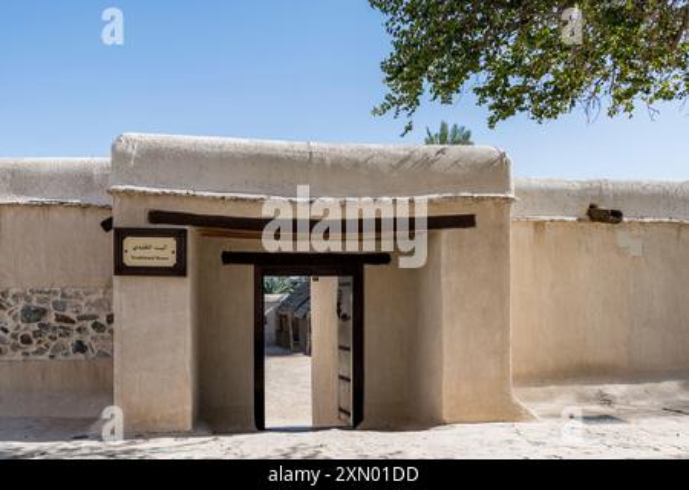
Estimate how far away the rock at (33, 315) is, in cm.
823.4
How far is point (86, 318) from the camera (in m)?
8.305
